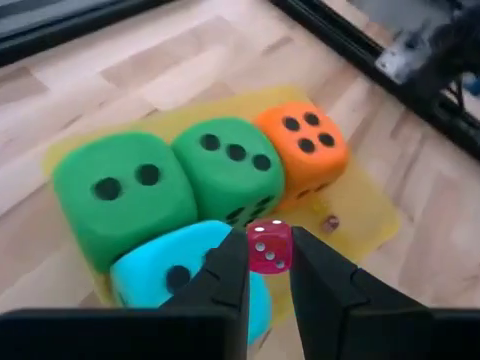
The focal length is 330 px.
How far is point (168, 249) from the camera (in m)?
0.188
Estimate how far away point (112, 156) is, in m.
0.214
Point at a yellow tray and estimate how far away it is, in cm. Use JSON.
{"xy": [352, 199], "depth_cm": 38.0}
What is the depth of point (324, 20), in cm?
54.5
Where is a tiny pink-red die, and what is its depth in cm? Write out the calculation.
Position in the image: (270, 240)
Opposite edges: (270, 220), (270, 273)
Size in pixels = 273 - 220 = 53 px
Actual size ~ 1.6 cm
Distance from the camera = focal length * actual size / size in pixels = 330 * 1.6 / 53 = 10.0 cm
